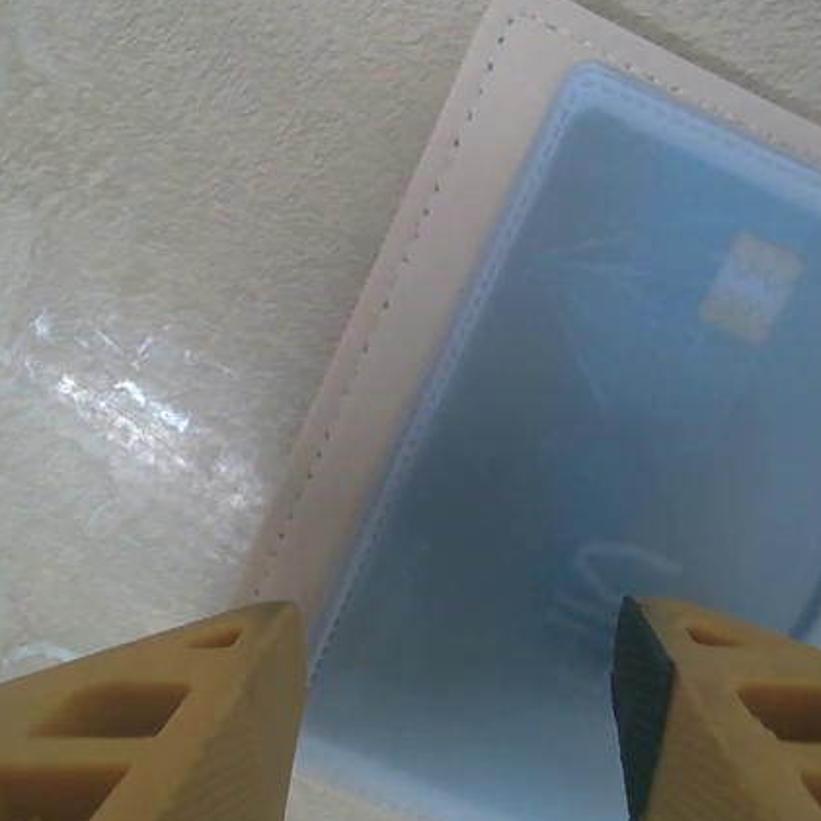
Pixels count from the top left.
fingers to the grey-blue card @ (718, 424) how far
4.0 centimeters
